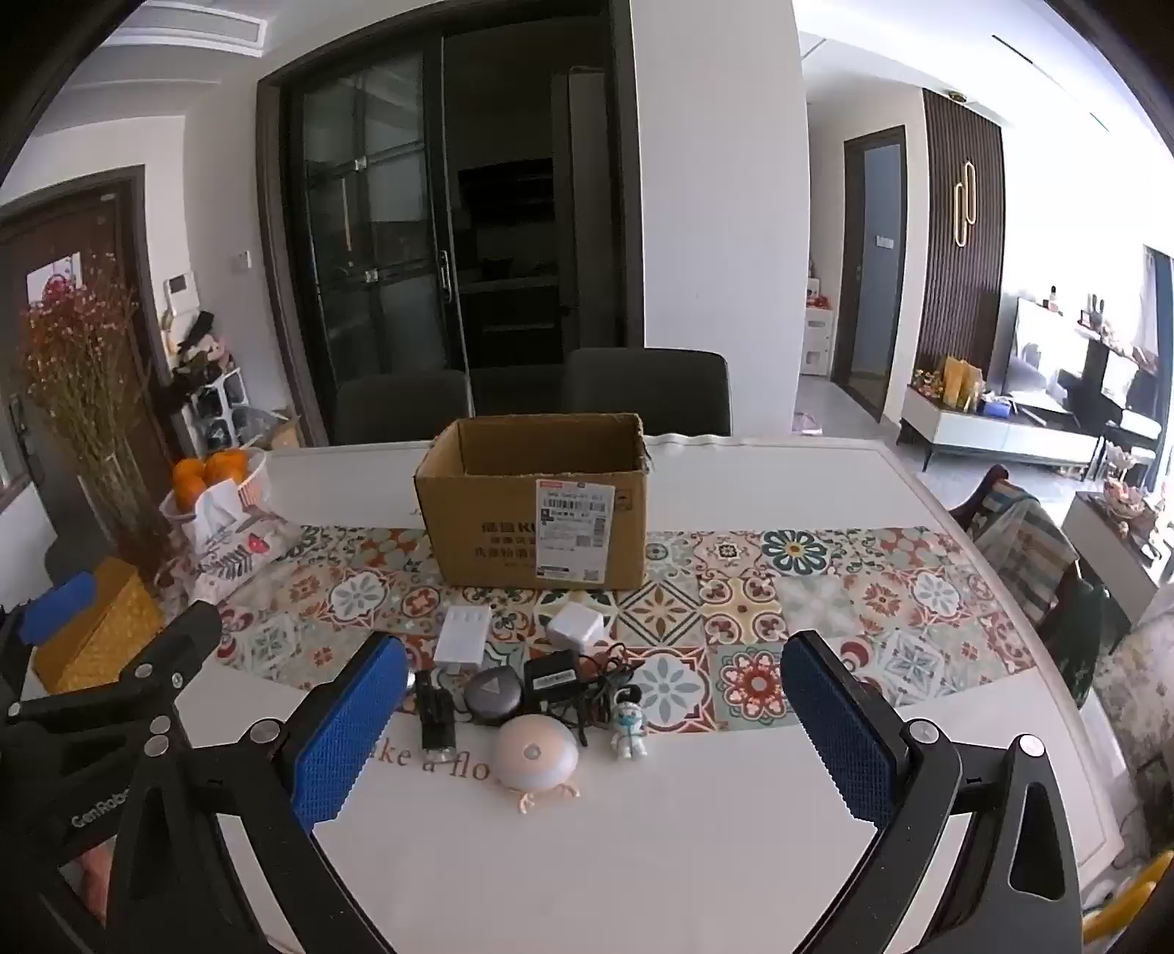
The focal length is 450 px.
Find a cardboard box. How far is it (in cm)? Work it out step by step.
Position in the image: (540, 541)
Edge pixels: (418, 499), (645, 502)
Apparent span = sqrt((645 - 418)^2 + (502 - 499)^2) = 227 px
True span ≈ 22.7 cm
Distance from the camera = focal length * true span / apparent span = 450 * 22.7 / 227 = 45.0 cm
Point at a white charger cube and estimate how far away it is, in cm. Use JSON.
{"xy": [577, 627], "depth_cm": 42.5}
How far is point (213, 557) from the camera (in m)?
0.47
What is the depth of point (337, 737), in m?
0.07
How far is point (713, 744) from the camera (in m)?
0.34
